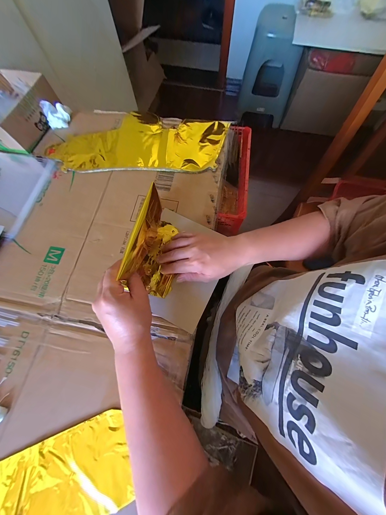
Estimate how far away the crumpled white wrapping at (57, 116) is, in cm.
46.2
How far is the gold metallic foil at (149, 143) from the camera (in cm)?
44.2
